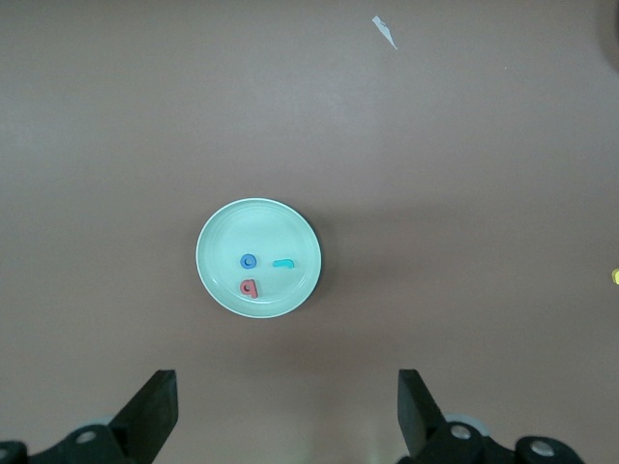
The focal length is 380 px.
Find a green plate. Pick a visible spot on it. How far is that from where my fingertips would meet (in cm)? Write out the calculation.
Where the fingertips would meet: at (289, 377), depth ~ 16.4 cm
Green plate: at (256, 250), depth ~ 60.9 cm
Ahead = object depth - fingertip depth = 60.9 - 16.4 = 44.5 cm
Right of the fingertips ~ -8.0 cm
Down from the fingertips ~ -3.8 cm
Total distance = sqrt(ahead**2 + right**2 + down**2) = sqrt(44.5**2 + (-8.0)**2 + (-3.8)**2) = 45.4 cm
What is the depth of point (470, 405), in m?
0.667
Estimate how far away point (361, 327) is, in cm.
64.0
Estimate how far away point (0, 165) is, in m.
0.596
